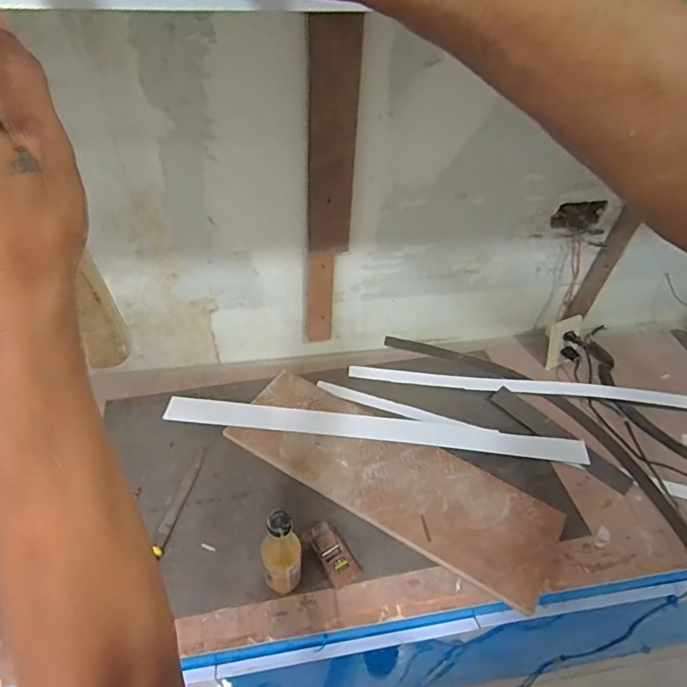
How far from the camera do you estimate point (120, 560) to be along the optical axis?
0.826 ft

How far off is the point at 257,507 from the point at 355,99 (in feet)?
2.18

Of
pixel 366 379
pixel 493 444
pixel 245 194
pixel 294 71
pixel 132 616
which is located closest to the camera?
pixel 132 616

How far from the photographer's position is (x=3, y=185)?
0.639 feet

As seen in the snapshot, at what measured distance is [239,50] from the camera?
65.7cm

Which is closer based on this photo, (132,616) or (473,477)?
(132,616)

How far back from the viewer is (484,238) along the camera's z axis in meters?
0.95

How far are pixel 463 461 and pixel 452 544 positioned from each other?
0.16 m

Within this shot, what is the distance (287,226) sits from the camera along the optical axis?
84.5 centimetres

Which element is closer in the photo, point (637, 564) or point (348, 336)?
point (637, 564)

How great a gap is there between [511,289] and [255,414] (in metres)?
0.61

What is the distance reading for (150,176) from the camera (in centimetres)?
75.2

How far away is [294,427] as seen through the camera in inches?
37.07

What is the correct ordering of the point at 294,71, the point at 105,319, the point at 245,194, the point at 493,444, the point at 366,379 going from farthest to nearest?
the point at 366,379 → the point at 493,444 → the point at 245,194 → the point at 294,71 → the point at 105,319

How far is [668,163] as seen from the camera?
22.5 centimetres

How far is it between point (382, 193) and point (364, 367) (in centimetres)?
38.1

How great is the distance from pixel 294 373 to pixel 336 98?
535 millimetres

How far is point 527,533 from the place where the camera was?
2.654 feet

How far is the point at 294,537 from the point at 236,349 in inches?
19.92

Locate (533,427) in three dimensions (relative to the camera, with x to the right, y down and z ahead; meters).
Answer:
(0.387, 0.174, 0.979)

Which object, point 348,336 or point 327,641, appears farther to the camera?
point 348,336

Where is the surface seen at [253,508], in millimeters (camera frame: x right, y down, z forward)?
(-158, 292, 816)

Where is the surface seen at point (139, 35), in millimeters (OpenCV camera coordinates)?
(-259, -387, 631)
